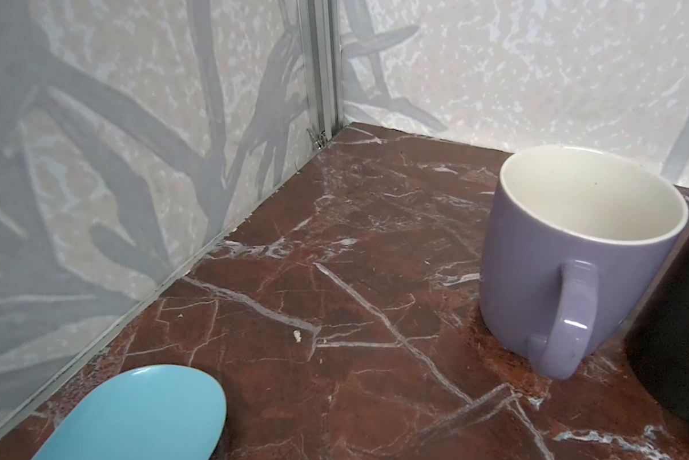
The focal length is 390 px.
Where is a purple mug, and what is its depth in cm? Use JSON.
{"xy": [585, 219], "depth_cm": 23.2}
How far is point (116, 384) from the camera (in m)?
0.181
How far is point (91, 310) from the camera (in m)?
0.275
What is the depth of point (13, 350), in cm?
23.5
